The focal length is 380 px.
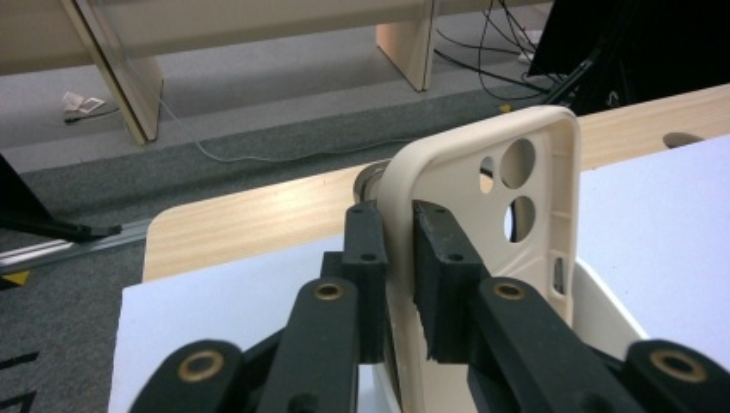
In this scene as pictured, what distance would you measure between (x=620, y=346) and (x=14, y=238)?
1.61 m

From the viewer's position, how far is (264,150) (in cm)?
146.1

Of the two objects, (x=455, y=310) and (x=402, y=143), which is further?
(x=402, y=143)

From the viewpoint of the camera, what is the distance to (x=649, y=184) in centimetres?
32.8

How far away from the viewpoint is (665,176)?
0.34m

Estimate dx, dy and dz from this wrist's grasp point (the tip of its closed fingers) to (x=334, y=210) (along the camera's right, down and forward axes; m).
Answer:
(-0.037, -0.004, 0.229)

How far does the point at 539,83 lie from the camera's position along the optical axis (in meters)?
1.67

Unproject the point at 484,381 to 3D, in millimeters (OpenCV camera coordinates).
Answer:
(21, 30, 64)

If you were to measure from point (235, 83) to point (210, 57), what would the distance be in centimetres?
35.5

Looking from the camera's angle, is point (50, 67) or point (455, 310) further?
point (50, 67)

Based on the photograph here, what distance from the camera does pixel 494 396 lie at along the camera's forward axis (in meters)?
0.06

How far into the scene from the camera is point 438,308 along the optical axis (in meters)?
0.07

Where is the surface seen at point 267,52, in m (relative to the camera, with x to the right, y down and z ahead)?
(-0.536, -0.855, 2.062)

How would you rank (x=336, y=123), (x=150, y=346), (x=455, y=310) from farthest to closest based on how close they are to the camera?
(x=336, y=123) → (x=150, y=346) → (x=455, y=310)

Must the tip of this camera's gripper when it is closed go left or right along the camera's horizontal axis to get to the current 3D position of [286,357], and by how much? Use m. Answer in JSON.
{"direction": "left", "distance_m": 0.021}

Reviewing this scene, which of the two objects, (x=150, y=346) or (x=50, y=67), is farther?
(x=50, y=67)

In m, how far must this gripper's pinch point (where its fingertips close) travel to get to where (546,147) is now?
0.06

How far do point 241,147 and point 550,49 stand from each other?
122.9cm

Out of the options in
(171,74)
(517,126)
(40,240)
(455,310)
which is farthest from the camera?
(171,74)

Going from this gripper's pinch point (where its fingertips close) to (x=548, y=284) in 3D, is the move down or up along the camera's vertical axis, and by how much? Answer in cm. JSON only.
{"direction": "down", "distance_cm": 2.4}

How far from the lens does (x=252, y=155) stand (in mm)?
1441

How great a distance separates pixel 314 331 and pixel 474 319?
30 millimetres

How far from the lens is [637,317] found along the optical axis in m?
0.24

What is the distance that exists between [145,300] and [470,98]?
164.5cm

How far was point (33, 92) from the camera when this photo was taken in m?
1.81

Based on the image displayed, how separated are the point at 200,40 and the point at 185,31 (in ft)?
0.18

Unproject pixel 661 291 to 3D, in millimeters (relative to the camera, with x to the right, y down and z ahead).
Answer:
(205, 59, 255)
